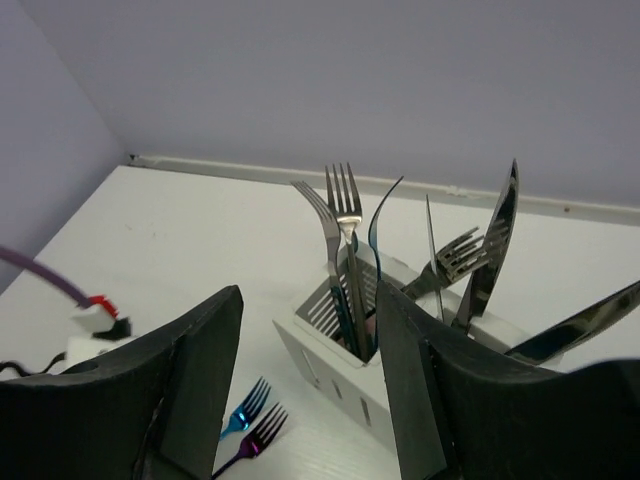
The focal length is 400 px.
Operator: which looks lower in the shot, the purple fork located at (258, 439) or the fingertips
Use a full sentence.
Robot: In the shot, the purple fork located at (258, 439) appears lower than the fingertips.
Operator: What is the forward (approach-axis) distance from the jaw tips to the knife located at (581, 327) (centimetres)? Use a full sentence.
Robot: Only counting the approach direction, the knife located at (581, 327) is forward of the fingertip plane by 3.4 cm.
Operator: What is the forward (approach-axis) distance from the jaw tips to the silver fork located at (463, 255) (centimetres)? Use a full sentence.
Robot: Only counting the approach direction, the silver fork located at (463, 255) is forward of the fingertip plane by 9.5 cm.
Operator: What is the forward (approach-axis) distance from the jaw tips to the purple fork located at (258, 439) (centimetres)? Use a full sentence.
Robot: Only counting the approach direction, the purple fork located at (258, 439) is forward of the fingertip plane by 1.9 cm.
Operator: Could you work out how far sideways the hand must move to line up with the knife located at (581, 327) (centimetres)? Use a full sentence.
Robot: The side offset from the fingertips to the knife located at (581, 327) works out to 16.8 cm to the right.
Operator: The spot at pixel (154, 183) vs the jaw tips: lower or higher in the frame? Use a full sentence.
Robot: In the frame, the spot at pixel (154, 183) appears higher than the jaw tips.
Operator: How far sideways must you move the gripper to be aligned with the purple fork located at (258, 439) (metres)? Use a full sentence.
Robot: The off-center distance of the purple fork located at (258, 439) from the gripper centerline is 0.057 m to the left.
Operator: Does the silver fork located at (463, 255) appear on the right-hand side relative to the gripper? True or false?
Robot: true
